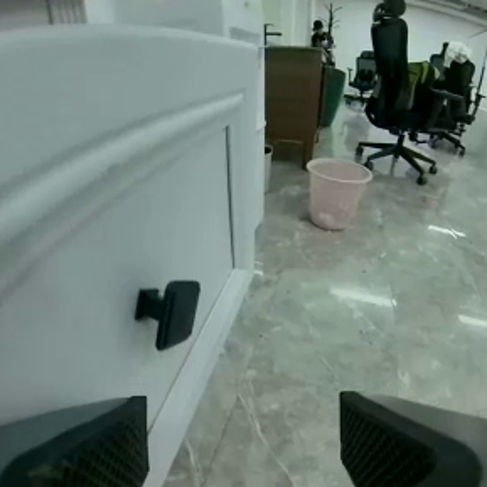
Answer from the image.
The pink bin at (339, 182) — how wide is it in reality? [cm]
~21.6 cm
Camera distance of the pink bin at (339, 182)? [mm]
~926 mm
